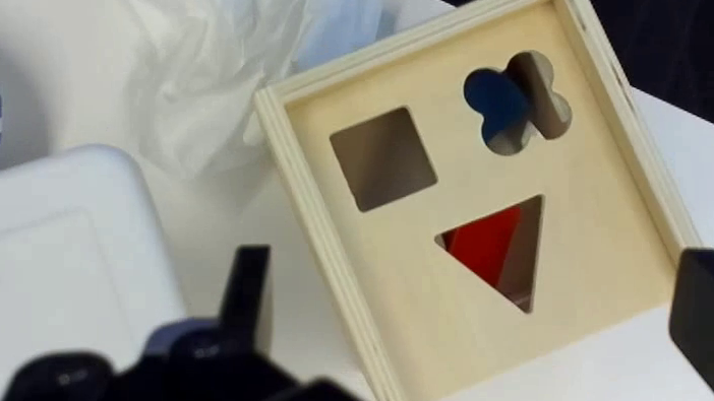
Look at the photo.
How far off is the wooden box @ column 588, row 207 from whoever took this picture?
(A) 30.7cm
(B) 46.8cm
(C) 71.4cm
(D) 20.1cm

A

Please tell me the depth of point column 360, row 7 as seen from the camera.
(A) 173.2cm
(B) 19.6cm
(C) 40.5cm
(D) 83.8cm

C

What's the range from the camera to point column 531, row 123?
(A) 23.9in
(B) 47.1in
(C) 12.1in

C

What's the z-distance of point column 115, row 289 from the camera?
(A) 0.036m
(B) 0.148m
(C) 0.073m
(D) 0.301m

D

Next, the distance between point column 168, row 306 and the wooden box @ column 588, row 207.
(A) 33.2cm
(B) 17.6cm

B

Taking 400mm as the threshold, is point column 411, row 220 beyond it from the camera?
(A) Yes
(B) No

B

